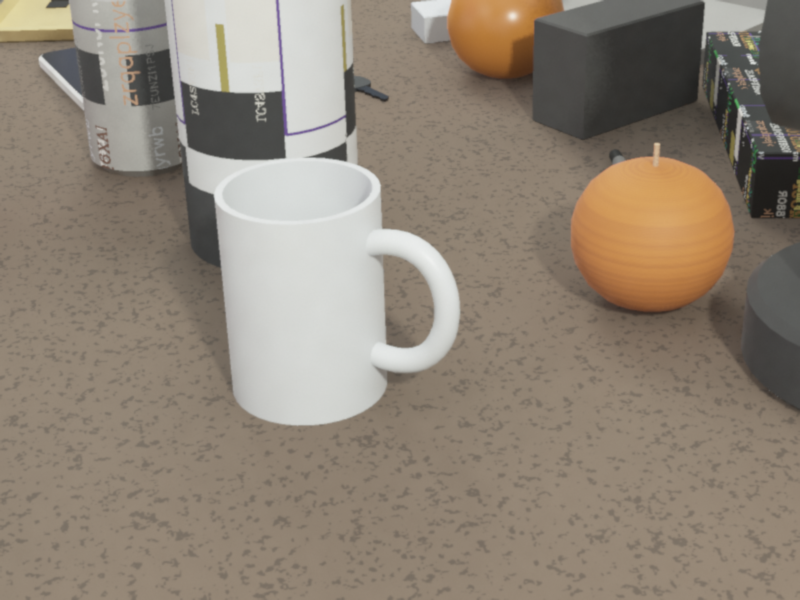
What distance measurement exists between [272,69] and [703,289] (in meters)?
0.218

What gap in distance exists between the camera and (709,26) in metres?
1.010

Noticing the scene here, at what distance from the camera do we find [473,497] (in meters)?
0.517

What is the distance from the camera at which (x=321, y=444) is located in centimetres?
55.1

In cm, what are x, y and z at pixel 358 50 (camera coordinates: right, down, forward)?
(-3.0, -17.7, 99.2)

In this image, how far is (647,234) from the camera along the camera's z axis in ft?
1.965

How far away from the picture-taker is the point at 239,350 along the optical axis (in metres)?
0.562

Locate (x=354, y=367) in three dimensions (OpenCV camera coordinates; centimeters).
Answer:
(-1.8, 2.7, 55.9)

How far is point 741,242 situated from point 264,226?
0.285m

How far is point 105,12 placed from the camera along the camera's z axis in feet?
2.450

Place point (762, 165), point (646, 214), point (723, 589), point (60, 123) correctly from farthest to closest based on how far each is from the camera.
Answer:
point (60, 123), point (762, 165), point (646, 214), point (723, 589)

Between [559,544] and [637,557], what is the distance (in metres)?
0.027

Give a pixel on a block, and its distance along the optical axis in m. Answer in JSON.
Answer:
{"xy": [615, 63], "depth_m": 0.820}

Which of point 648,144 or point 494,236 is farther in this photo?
point 648,144

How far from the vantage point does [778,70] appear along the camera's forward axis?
20.67 inches

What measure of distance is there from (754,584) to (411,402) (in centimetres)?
16.6

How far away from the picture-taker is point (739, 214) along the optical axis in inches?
28.78

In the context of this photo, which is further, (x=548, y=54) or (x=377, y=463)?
(x=548, y=54)
